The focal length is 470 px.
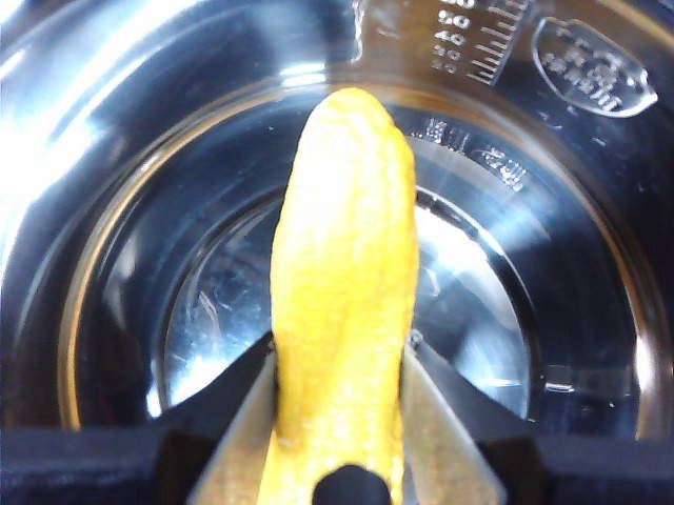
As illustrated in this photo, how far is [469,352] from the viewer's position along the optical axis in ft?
0.591

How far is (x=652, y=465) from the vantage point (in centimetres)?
6.1

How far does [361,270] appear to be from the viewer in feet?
0.399

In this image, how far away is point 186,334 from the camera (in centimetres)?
18.7

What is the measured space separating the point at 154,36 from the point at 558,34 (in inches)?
3.74

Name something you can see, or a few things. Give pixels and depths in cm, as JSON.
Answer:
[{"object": "corn", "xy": [342, 285], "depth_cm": 12.1}]

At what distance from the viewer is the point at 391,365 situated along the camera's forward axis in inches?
4.91

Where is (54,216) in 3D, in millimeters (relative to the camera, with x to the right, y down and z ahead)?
(-84, -10, 138)

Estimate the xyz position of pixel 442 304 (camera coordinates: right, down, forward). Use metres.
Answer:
(0.037, 0.021, 0.182)

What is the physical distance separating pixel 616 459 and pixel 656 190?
7.2 cm

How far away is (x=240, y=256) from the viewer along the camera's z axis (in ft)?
0.615

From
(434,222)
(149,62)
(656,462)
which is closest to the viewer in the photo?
(656,462)

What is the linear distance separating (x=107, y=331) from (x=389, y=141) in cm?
11.9

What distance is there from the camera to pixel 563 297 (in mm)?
156

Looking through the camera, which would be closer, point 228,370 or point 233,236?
point 228,370

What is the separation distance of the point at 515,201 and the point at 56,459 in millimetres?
138

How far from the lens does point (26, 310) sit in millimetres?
141

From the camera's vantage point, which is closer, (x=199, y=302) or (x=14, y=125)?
(x=14, y=125)
